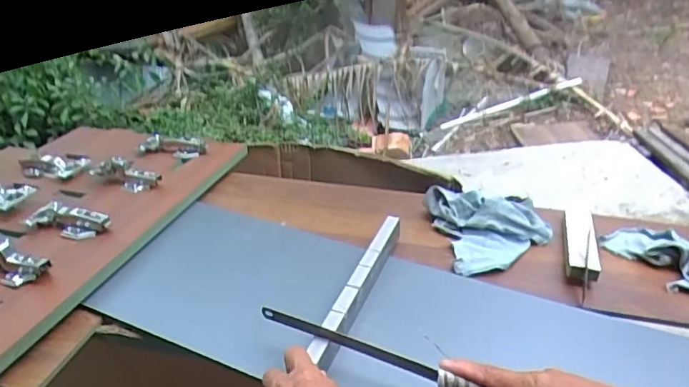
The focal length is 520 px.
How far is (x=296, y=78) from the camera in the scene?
101.41 inches

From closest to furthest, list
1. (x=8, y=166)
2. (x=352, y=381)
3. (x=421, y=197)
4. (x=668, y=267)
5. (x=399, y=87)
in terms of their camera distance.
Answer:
1. (x=352, y=381)
2. (x=668, y=267)
3. (x=421, y=197)
4. (x=8, y=166)
5. (x=399, y=87)

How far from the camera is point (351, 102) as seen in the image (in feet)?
8.105

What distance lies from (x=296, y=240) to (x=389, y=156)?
1596 mm

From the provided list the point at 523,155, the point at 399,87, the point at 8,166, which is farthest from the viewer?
the point at 399,87

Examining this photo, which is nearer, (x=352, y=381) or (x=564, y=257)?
(x=352, y=381)

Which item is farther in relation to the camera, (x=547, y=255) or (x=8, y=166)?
(x=8, y=166)

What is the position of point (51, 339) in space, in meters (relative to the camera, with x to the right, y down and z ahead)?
(-0.315, 0.157, 0.553)

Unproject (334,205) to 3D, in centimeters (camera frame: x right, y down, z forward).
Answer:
(-1.6, 1.9, 79.3)

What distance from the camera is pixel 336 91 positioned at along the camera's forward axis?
250.7 centimetres

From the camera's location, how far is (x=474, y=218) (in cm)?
71.0

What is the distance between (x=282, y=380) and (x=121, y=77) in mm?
1929

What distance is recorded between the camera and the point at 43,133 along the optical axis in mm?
2101

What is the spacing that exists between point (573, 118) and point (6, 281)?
8.304 ft

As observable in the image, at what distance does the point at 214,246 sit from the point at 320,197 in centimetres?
19.3

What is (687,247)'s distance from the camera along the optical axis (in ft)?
2.115

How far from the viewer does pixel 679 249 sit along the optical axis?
650mm

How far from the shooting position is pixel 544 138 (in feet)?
8.048

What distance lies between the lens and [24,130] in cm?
188.1

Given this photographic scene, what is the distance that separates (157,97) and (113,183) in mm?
1895

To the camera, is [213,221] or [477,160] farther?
[477,160]

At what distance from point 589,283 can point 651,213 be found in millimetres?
1304

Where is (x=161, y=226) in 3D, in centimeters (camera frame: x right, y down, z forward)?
(-24.3, 4.4, 68.5)
